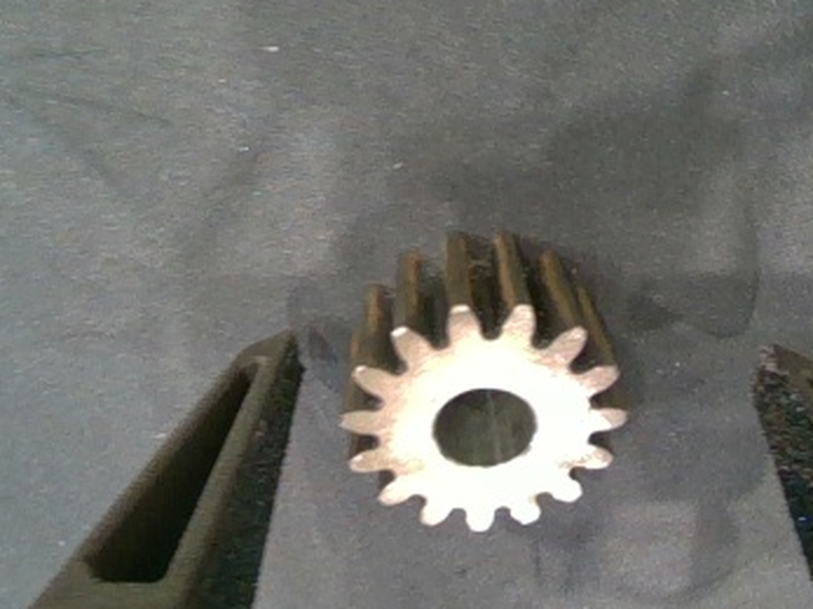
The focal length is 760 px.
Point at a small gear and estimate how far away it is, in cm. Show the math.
Position in the image: (481, 399)
Endpoints: (468, 522), (509, 235)
Size in the image = sqrt((509 - 468)**2 + (522 - 235)**2) = 290 px
Physical size ~ 4.7 cm
Depth = focal length * physical size / size in the image = 760 * 4.7 / 290 = 12.3 cm
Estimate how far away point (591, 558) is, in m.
0.17
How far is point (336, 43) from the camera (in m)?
0.11
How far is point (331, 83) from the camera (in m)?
0.11
